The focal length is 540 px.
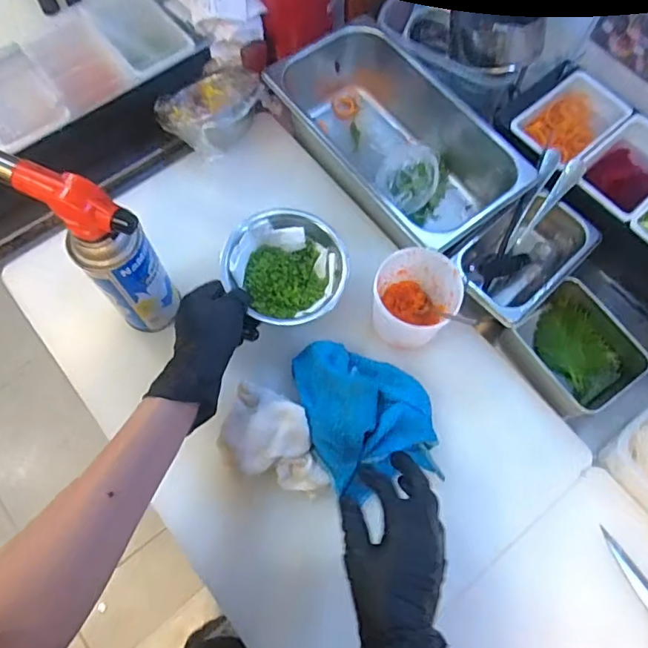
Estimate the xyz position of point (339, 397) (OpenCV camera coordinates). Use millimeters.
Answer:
(16, 75, 558)

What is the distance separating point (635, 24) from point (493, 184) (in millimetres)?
253

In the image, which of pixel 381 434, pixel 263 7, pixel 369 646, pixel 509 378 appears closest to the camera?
pixel 369 646

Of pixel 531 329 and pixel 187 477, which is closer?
pixel 187 477

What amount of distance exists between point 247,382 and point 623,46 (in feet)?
2.054

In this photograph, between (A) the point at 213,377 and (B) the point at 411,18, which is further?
(B) the point at 411,18

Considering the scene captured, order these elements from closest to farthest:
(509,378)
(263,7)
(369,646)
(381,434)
(369,646) → (381,434) → (509,378) → (263,7)

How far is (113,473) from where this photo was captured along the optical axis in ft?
1.374

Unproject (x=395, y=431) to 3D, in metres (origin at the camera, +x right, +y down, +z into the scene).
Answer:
(0.073, 0.110, 0.557)

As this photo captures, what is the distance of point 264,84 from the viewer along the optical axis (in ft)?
2.267

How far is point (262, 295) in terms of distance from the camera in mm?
614

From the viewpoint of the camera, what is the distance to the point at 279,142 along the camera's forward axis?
75.2cm

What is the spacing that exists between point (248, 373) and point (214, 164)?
11.81 inches

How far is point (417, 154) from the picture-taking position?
28.83 inches

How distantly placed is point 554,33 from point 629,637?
72.1 cm

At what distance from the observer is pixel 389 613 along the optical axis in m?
0.414

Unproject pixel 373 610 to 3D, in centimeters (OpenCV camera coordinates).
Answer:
(3.8, 22.1, 42.0)

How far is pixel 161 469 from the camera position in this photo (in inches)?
18.15

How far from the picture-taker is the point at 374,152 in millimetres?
740

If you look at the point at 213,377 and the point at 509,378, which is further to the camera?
the point at 509,378

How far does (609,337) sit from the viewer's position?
0.628 m

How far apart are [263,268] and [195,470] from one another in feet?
0.769

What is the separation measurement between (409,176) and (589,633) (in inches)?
22.22
